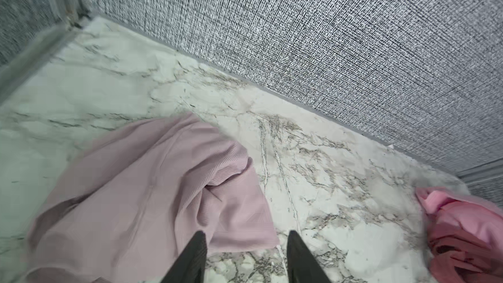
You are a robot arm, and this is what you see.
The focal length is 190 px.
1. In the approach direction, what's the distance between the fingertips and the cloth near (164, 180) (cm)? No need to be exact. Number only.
10
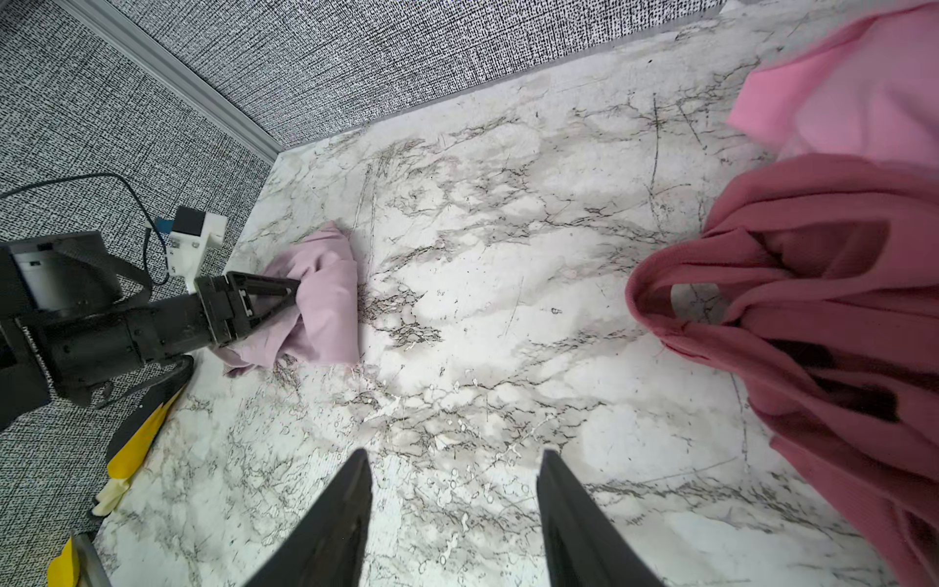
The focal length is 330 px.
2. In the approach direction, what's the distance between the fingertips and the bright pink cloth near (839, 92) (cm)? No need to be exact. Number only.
12
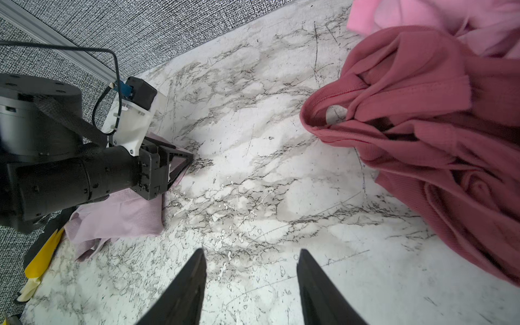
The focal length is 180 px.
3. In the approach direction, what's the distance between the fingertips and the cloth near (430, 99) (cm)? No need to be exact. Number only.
6
